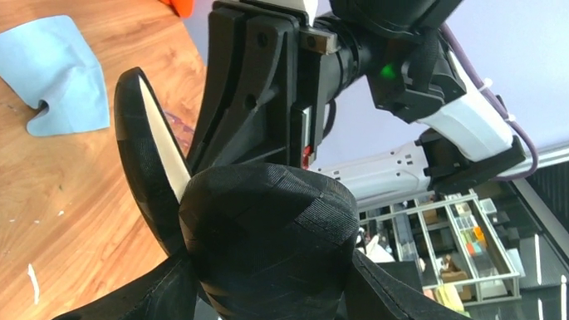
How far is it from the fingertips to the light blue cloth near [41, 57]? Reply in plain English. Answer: Right now, the light blue cloth is 0.366 metres from the gripper tips.
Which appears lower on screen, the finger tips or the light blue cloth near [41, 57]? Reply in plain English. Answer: In the image, the finger tips appear lower than the light blue cloth near [41, 57].
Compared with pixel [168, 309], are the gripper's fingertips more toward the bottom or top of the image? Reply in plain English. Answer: The gripper's fingertips are closer to the top edge than pixel [168, 309].
